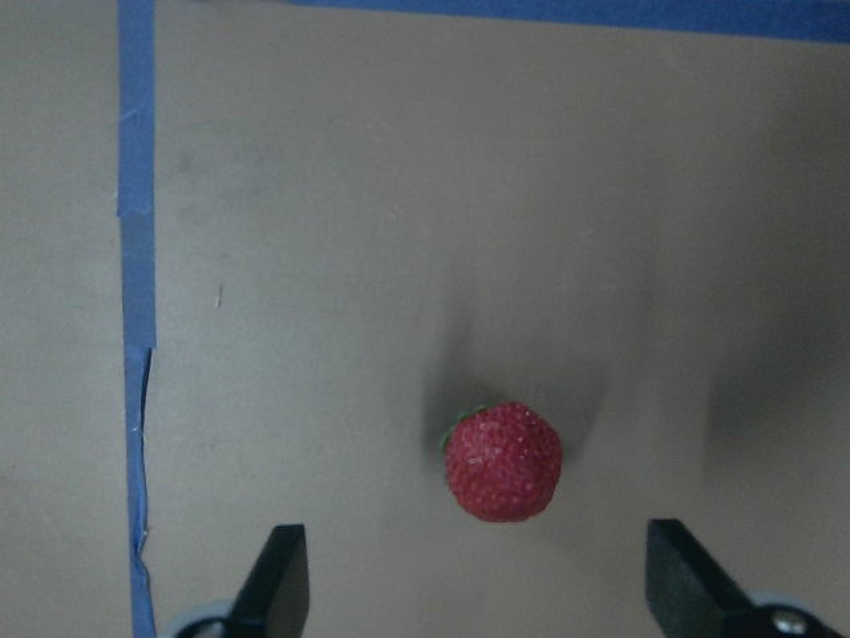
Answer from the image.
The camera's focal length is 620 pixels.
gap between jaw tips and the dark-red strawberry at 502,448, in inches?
1.0 inches
